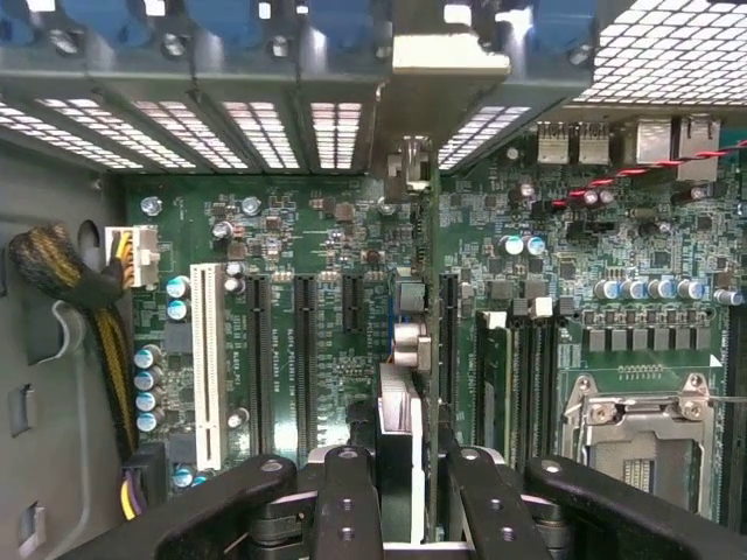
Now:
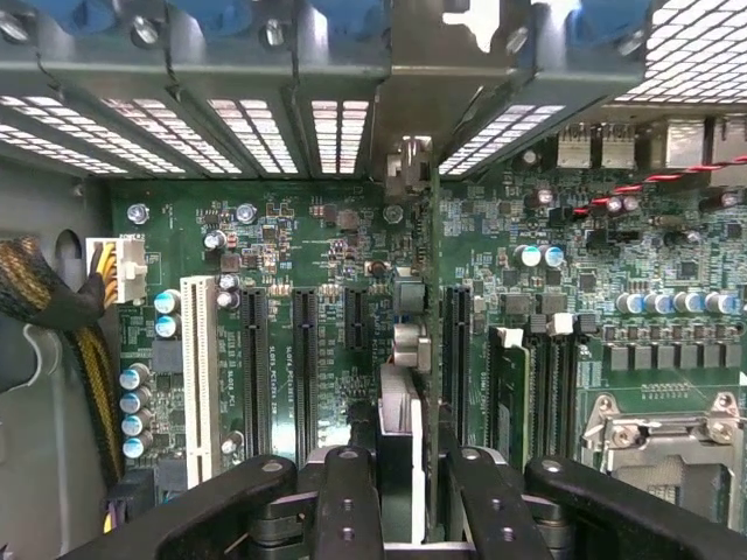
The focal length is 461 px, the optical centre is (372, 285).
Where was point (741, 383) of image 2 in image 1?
[711, 364]
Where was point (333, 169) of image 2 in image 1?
[331, 165]
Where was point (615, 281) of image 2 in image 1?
[593, 269]
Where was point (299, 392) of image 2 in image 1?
[299, 371]
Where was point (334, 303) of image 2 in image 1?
[332, 289]
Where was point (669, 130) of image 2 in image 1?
[639, 128]
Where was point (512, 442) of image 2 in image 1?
[496, 417]
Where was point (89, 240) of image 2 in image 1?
[108, 229]
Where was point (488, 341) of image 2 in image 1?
[475, 324]
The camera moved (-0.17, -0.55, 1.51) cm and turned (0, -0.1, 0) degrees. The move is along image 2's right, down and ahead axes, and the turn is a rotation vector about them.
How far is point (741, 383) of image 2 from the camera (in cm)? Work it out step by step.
In image 1: (711, 364)
Lens distortion: small
Without the rotation = (711, 364) rotated by (0, 0.1, 0) degrees = (712, 364)
Disparity in x = 712 - 741 = -29 px
Pixels from centre = 712 - 372 = 340 px
Depth = (focal length × move right - pixels from centre × move ahead) / disparity = (461 × (-0.17) - 340 × 1.51) / (-29) = (-78.37 - 513.4) / (-29) = -591.77 / (-29) = 20.4 cm
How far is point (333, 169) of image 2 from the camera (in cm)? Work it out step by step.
In image 1: (331, 165)
Lens distortion: small
Without the rotation = (331, 165) rotated by (0, 0.1, 0) degrees = (332, 165)
Disparity in y = 165 - 169 = -4 px, too small to triangulate
Depth ≈ 16.6 cm
